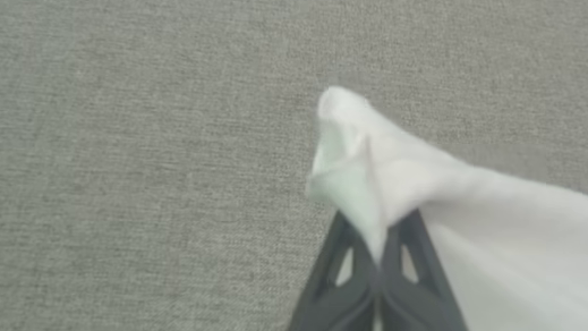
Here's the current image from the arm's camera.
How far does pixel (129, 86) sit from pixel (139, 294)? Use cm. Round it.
The distance is about 9 cm.
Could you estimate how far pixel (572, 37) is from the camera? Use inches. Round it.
Maybe 11 in.
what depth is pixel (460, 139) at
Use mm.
It's roughly 222 mm from the lens.
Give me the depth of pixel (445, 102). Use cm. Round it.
Close to 24 cm.
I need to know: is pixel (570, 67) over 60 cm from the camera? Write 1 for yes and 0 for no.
0
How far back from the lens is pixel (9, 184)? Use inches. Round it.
Depth: 8 in.
